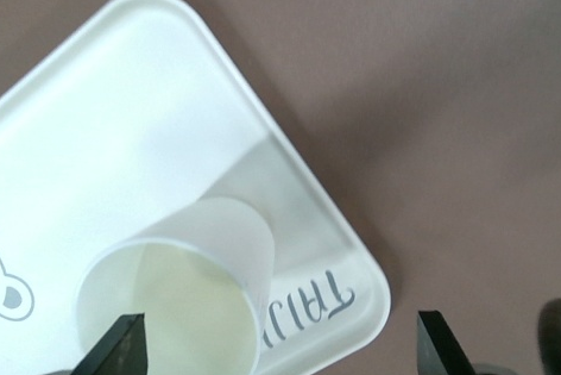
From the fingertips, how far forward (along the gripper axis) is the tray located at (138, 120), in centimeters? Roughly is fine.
Roughly 9 centimetres ahead of the tips.

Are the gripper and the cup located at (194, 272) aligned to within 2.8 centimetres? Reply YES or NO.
NO

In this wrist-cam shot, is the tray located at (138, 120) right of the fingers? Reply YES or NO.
NO

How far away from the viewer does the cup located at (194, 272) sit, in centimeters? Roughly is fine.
24 centimetres from the camera.

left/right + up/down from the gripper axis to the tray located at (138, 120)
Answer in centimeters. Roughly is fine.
Shift 8 centimetres left and 7 centimetres up.

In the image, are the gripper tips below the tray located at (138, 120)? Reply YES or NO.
YES.

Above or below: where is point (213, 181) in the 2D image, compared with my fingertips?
Point (213, 181) appears above the fingertips in the 2D image.

